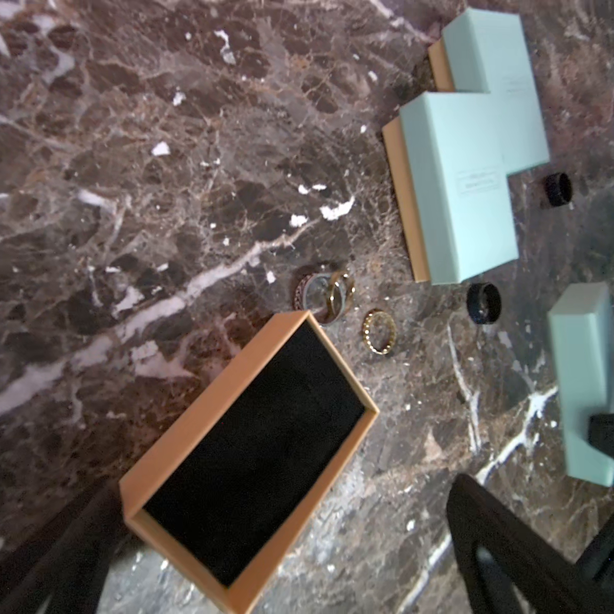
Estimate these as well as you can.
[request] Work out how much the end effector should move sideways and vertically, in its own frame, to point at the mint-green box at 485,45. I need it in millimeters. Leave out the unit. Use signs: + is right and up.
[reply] [105, 116]
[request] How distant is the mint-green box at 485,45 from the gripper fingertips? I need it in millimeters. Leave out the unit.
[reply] 217
